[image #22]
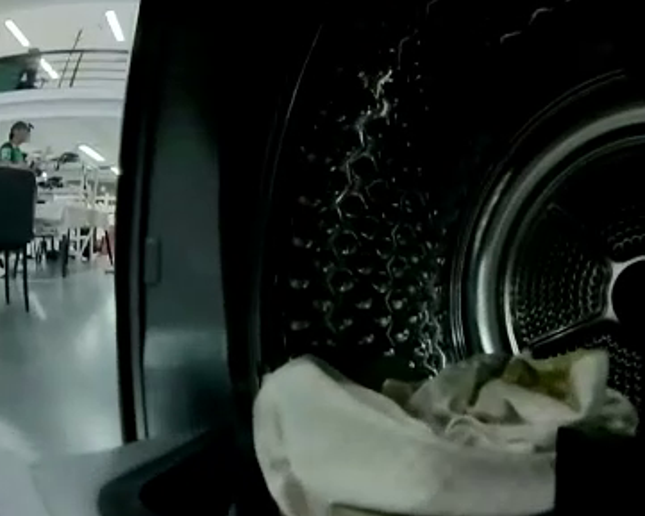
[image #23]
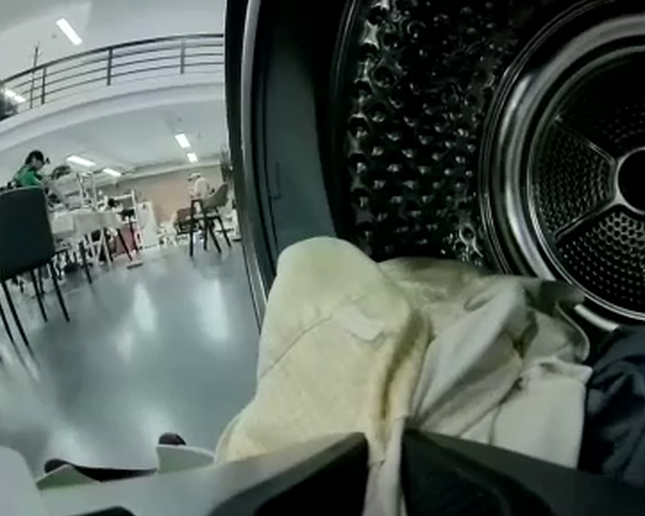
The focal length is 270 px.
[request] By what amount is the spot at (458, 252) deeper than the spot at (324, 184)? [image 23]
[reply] 179 mm.
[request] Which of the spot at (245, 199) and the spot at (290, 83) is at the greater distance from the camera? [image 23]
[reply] The spot at (245, 199).
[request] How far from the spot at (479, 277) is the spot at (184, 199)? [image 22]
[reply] 403 mm.
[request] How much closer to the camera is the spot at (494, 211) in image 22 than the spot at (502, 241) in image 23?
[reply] 74 mm.
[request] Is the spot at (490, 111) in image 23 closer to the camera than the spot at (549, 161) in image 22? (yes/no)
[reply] No.
